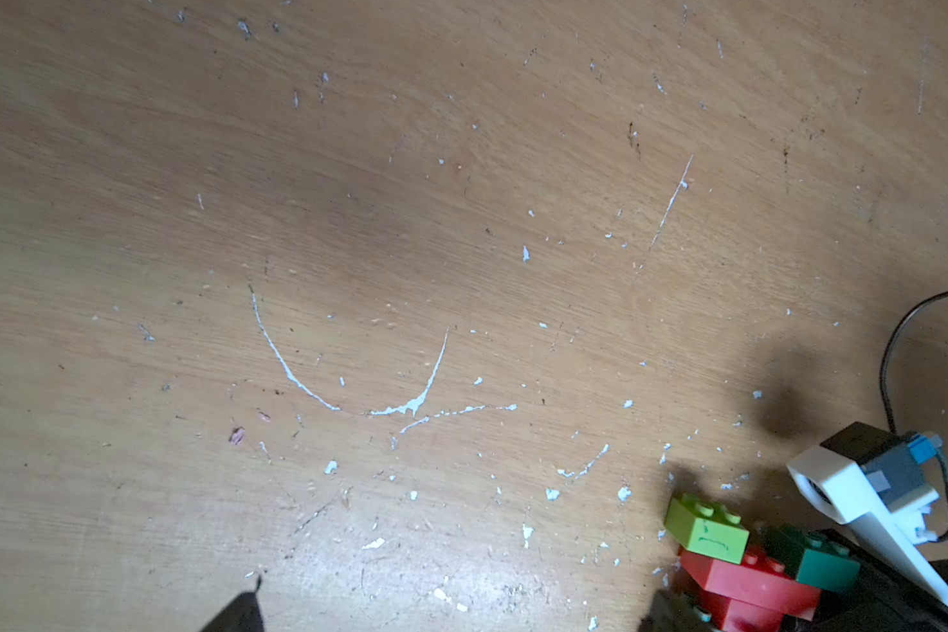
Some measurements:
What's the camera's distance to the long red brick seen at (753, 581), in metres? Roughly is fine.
0.26 metres
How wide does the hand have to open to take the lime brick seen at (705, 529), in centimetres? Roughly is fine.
3 centimetres
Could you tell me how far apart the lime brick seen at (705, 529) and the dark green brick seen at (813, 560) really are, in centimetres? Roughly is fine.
7 centimetres
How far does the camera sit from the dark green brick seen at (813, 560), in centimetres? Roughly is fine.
26 centimetres
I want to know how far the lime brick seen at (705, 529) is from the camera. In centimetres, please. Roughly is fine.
25 centimetres
